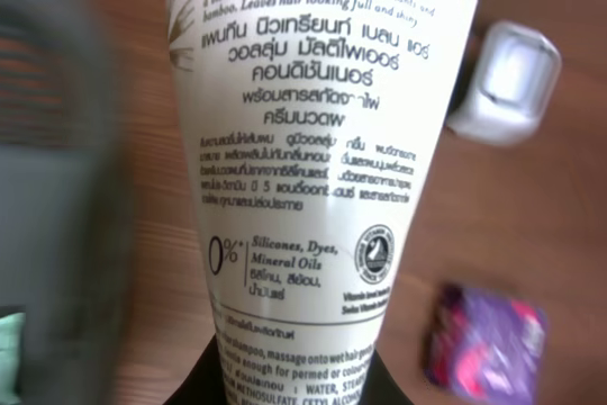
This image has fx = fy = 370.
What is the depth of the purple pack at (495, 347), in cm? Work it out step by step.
Real size ≈ 12.5 cm
Endpoints: (433, 338), (539, 355)
Size in the image = sqrt((539 - 433)^2 + (355 - 338)^2) = 107 px
Depth = focal length * real size / size in the image = 370 * 12.5 / 107 = 43.2 cm
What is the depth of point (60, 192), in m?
0.387
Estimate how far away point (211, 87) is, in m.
0.058
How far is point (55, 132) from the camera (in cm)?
41.9
